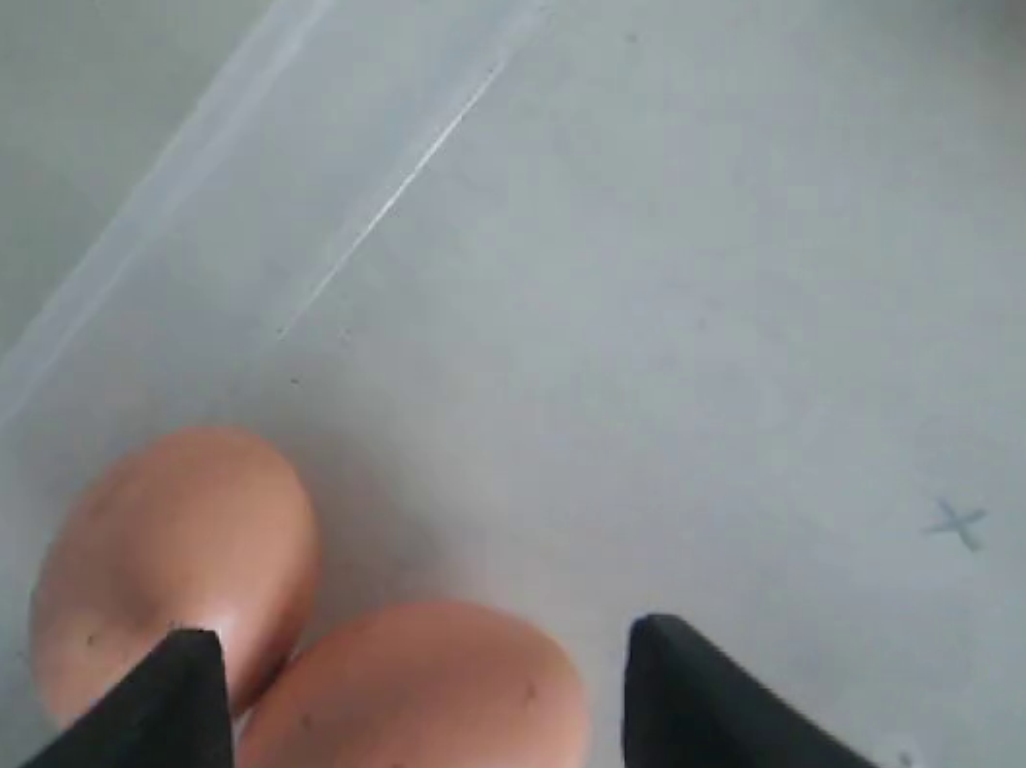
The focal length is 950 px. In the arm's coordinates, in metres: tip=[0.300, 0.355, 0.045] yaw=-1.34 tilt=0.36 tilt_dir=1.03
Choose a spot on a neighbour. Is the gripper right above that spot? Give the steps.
Neighbour: pixel (173, 553)
Where the gripper would land: (454, 648)
Gap right in the image ≈ -0.039 m
Gap up in the image ≈ 0.013 m
Image right, in the arm's axes = (cos(yaw), sin(yaw)) = (cos(-1.34), sin(-1.34)) = (0.229, -0.973)
Image up, in the arm's axes = (-sin(yaw), cos(yaw)) = (0.973, 0.229)
Move = gap right × image right + gap up × image up = -0.039 × (0.229, -0.973) + 0.013 × (0.973, 0.229) = (0.004, 0.041) m
Goal = tip + move = (0.300, 0.355) + (0.004, 0.041) = (0.304, 0.396) m
Distance to move = √(0.004² + 0.041²) = 0.041 m
Lined up (within 0.02 m)? 0.041 ≥ 0.02, so no
